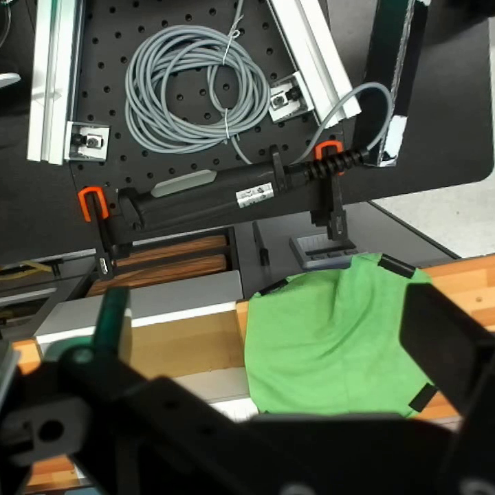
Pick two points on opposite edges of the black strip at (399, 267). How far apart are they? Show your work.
Physical span ≈ 5.1 cm
Edges: (380, 259), (413, 274)
Span in the image = √((413 − 380)² + (274 − 259)²) = 36 px
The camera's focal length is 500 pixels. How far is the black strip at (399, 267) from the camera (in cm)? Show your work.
Distance = focal length × physical span ÷ span in the image = 500 × 5.1 ÷ 36 = 70.8 cm
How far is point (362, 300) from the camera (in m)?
0.759
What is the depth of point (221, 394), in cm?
85.8
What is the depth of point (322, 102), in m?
0.646
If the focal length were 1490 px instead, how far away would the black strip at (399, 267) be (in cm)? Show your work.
Distance = focal length × physical span ÷ span in the image = 1490 × 5.1 ÷ 36 = 211.1 cm
